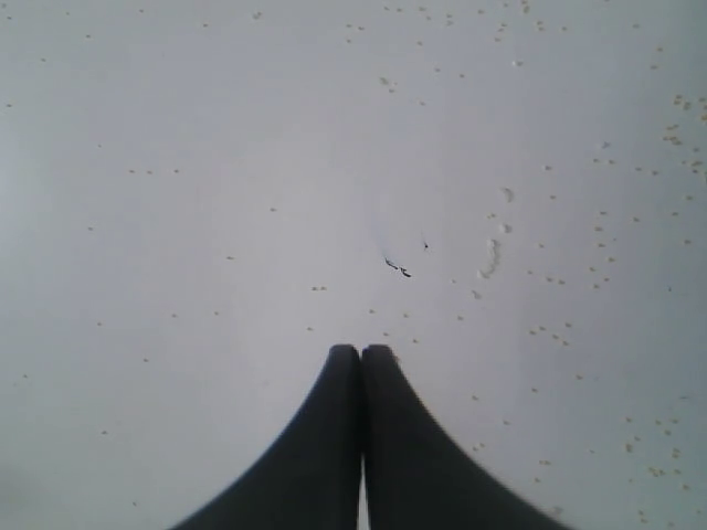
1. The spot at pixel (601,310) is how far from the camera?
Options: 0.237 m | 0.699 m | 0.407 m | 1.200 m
0.237 m
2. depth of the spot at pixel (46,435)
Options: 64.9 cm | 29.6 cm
29.6 cm
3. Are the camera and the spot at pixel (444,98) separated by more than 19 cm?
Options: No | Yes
Yes
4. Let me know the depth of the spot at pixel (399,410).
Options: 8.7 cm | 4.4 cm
8.7 cm
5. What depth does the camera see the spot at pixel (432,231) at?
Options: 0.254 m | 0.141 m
0.254 m
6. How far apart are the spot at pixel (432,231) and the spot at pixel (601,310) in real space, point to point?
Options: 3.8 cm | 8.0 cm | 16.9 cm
8.0 cm
